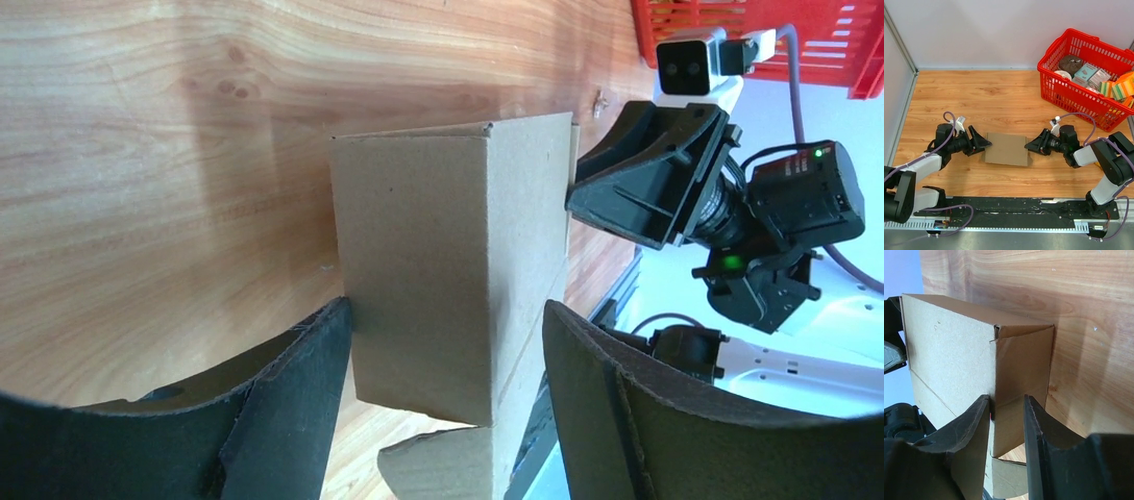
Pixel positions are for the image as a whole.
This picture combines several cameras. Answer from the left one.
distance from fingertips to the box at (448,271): 24 millimeters
